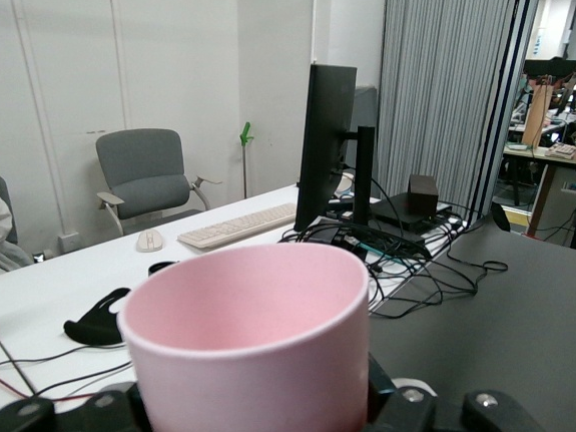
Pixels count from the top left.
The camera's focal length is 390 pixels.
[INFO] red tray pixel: Not found.
